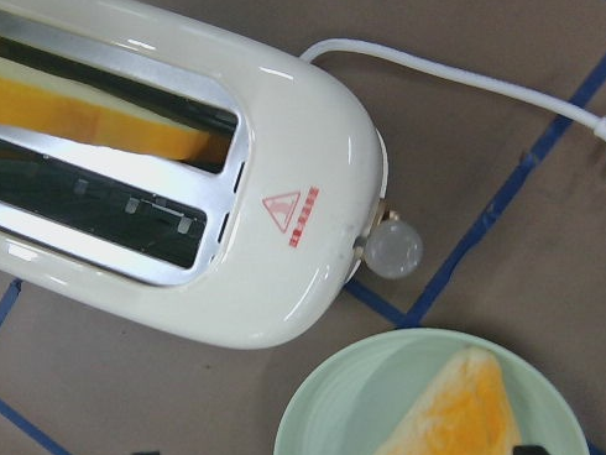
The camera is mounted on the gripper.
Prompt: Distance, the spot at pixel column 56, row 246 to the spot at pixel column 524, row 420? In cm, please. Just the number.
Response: 29.7

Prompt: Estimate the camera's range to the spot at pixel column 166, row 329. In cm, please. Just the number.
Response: 24.2

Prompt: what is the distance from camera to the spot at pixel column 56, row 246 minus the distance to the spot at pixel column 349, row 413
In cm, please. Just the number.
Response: -13.8

